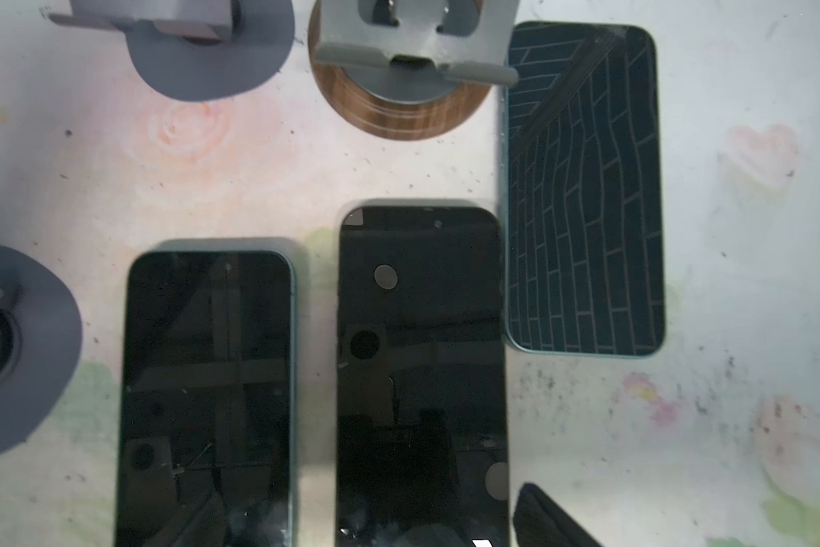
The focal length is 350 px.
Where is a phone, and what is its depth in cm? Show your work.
Location: (422, 507)
Edge pixels: (337, 397), (505, 397)
Size in pixels = 505 - 337 = 168 px
True size ~ 7.1 cm
Distance from the camera = focal length * true size / size in pixels = 350 * 7.1 / 168 = 14.8 cm
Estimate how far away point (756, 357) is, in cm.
15.9
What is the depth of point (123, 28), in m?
0.127
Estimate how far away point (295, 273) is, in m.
0.160
